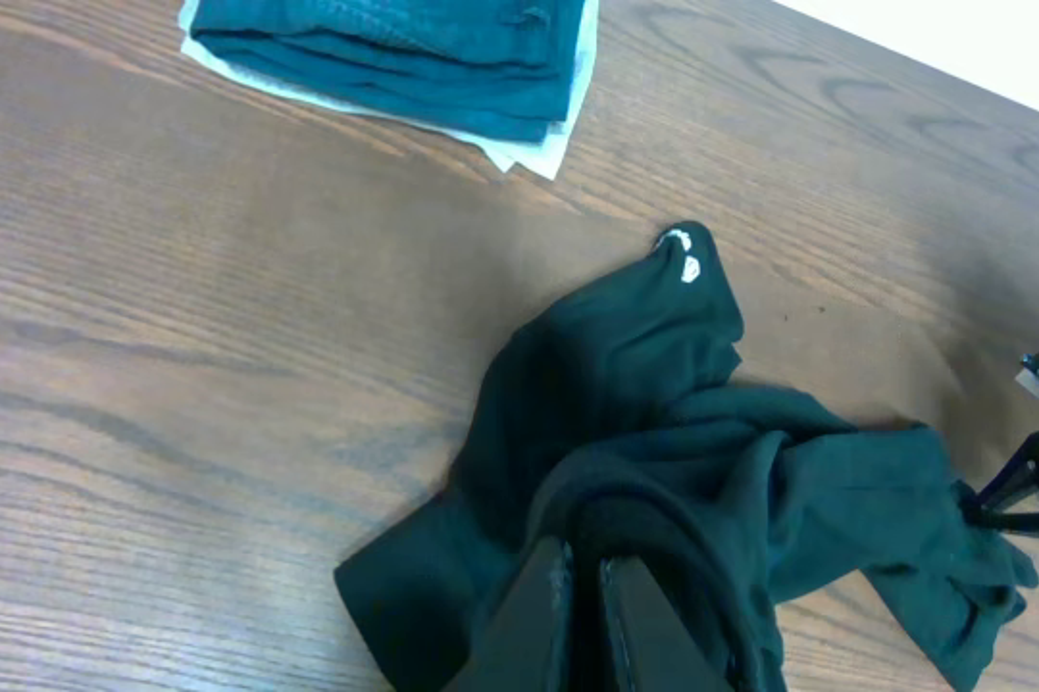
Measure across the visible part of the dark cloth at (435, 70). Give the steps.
Physical span ~ 21.7 cm
Edges: (254, 70), (572, 70)
Span in pixels = 572 - 254 = 318 px
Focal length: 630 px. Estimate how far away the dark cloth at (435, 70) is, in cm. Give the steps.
Depth = focal length * physical span / span in pixels = 630 * 21.7 / 318 = 43.0 cm
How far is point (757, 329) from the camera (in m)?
0.491
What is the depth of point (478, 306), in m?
0.432
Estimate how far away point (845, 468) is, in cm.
42.5
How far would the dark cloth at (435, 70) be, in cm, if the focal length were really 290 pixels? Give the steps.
Depth = focal length * physical span / span in pixels = 290 * 21.7 / 318 = 19.8 cm
